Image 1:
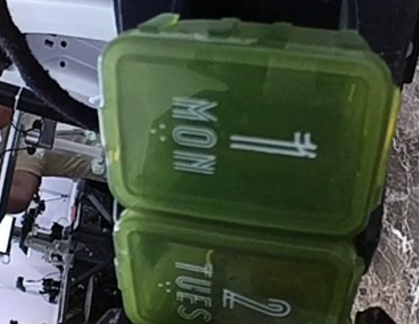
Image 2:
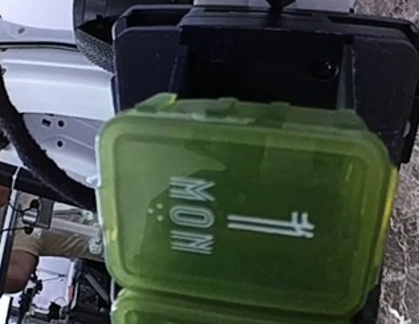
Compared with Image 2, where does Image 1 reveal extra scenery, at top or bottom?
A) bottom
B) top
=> A
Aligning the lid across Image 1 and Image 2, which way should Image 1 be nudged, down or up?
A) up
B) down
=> B
